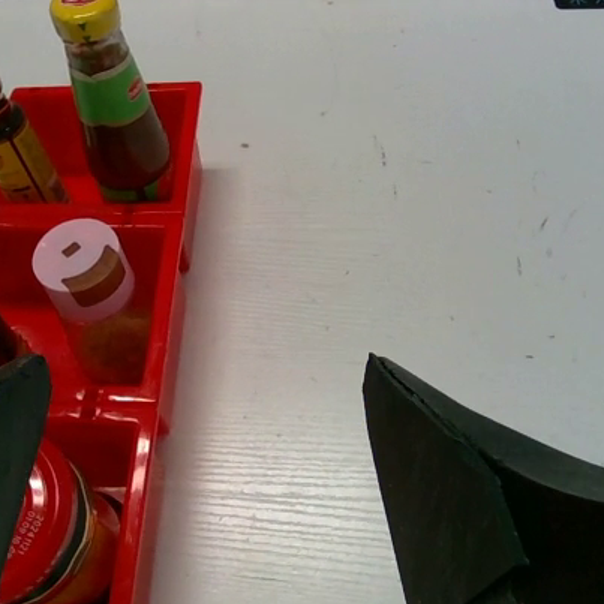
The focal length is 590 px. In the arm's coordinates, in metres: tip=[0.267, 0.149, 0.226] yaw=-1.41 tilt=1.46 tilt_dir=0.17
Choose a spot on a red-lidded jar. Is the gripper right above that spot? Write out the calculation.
Red-lidded jar: pixel (57, 573)
Where the gripper would land: (262, 541)
Error right in the image ≈ -0.067 m
Error up in the image ≈ -0.034 m
Image right, in the arm's axes = (cos(yaw), sin(yaw)) = (cos(-1.41), sin(-1.41)) = (0.160, -0.987)
Image up, in the arm's axes = (-sin(yaw), cos(yaw)) = (0.987, 0.160)
Move = error right * image right + error up * image up = -0.067 * (0.160, -0.987) + (-0.034) * (0.987, 0.160) = (-0.044, 0.061) m
Goal = tip + move = (0.267, 0.149) + (-0.044, 0.061) = (0.223, 0.210) m
Distance to move = sqrt((-0.044)^2 + 0.061^2) = 0.075 m
Lined up (within 0.02 m)? 0.075 >= 0.02, so no
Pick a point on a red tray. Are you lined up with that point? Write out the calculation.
Red tray: pixel (107, 427)
Where the gripper would land: (262, 541)
Error right in the image ≈ -0.070 m
Error up in the image ≈ 0.041 m
Image right, in the arm's axes = (cos(yaw), sin(yaw)) = (cos(-1.41), sin(-1.41)) = (0.160, -0.987)
Image up, in the arm's axes = (-sin(yaw), cos(yaw)) = (0.987, 0.160)
Move = error right * image right + error up * image up = -0.070 * (0.160, -0.987) + 0.041 * (0.987, 0.160) = (0.029, 0.076) m
Goal = tip + move = (0.267, 0.149) + (0.029, 0.076) = (0.296, 0.225) m
Distance to move = sqrt(0.029^2 + 0.076^2) = 0.081 m
Lined up (within 0.02 m)? 0.081 >= 0.02, so no
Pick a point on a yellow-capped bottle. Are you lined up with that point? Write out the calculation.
Yellow-capped bottle: pixel (128, 143)
Where the gripper would land: (262, 541)
Error right in the image ≈ -0.063 m
Error up in the image ≈ 0.193 m
Image right, in the arm's axes = (cos(yaw), sin(yaw)) = (cos(-1.41), sin(-1.41)) = (0.160, -0.987)
Image up, in the arm's axes = (-sin(yaw), cos(yaw)) = (0.987, 0.160)
Move = error right * image right + error up * image up = -0.063 * (0.160, -0.987) + 0.193 * (0.987, 0.160) = (0.180, 0.093) m
Goal = tip + move = (0.267, 0.149) + (0.180, 0.093) = (0.447, 0.242) m
Distance to move = sqrt(0.180^2 + 0.093^2) = 0.203 m
Lined up (within 0.02 m)? 0.203 >= 0.02, so no
